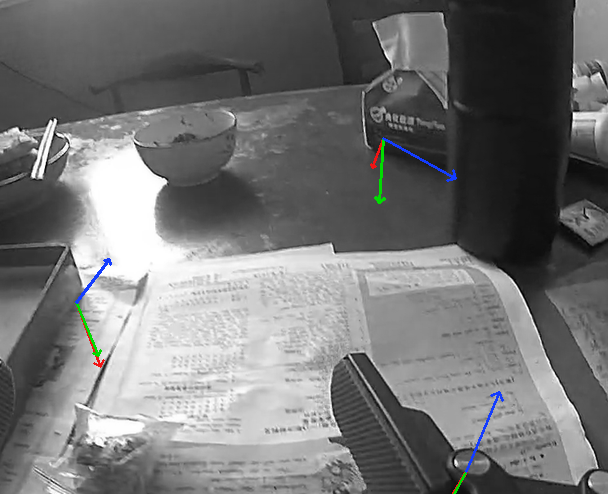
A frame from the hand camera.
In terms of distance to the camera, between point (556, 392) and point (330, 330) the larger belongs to point (330, 330).
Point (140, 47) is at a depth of 128 centimetres.
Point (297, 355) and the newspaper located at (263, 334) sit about 3 centimetres from each other.
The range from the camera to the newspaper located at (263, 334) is 32 centimetres.
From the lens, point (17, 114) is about 128 centimetres away.
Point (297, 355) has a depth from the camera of 30 centimetres.
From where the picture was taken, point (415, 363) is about 29 centimetres away.
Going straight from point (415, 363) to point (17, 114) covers 142 centimetres.
